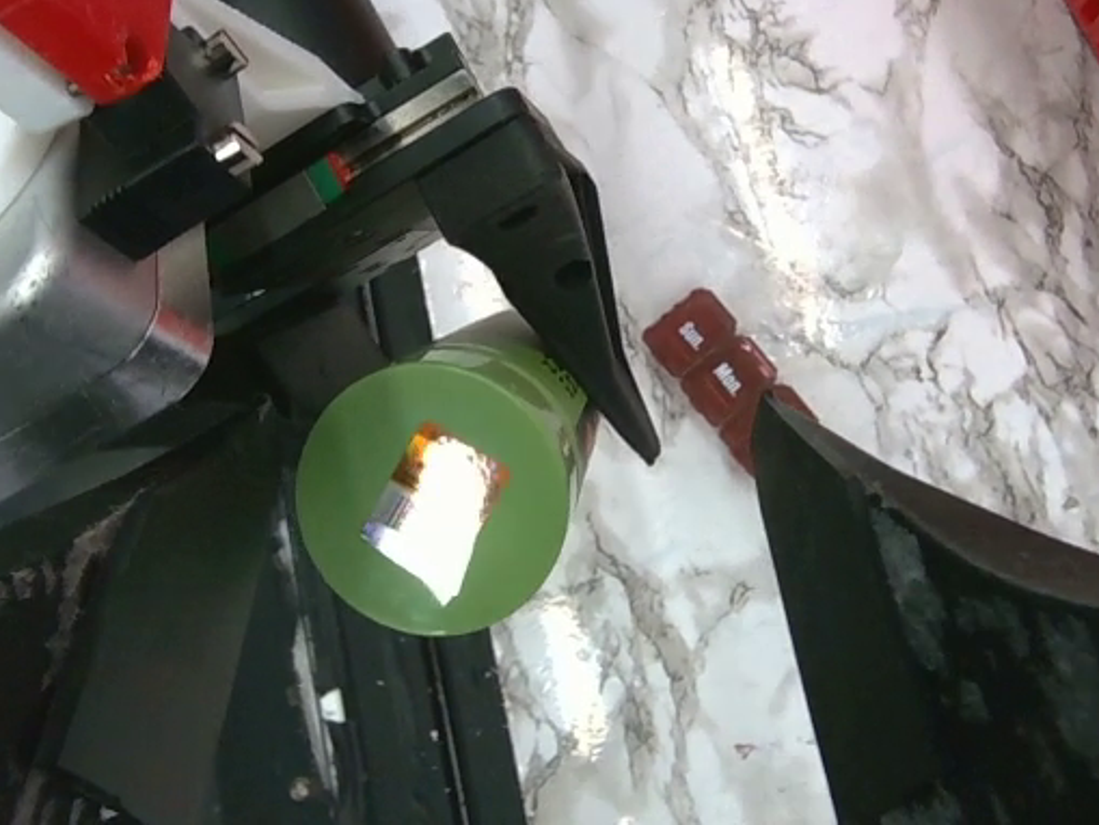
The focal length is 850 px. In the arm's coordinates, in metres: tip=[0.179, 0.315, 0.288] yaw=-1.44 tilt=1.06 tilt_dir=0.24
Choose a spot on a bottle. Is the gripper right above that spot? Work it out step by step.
Bottle: pixel (445, 463)
Where the gripper would land: (515, 423)
Error right in the picture ≈ -0.012 m
Error up in the picture ≈ -0.006 m
Picture right, in the arm's axes = (cos(yaw), sin(yaw)) = (cos(-1.44), sin(-1.44)) = (0.130, -0.991)
Picture up, in the arm's axes = (-sin(yaw), cos(yaw)) = (0.991, 0.130)
Move = error right · picture right + error up · picture up = -0.012 · (0.130, -0.991) + (-0.006) · (0.991, 0.130) = (-0.008, 0.011) m
New position = tip + move = (0.179, 0.315) + (-0.008, 0.011) = (0.171, 0.326) m
Length of the move = √((-0.008)² + 0.011²) = 0.014 m
Lined up (within 0.02 m)? 0.014 < 0.02, so yes
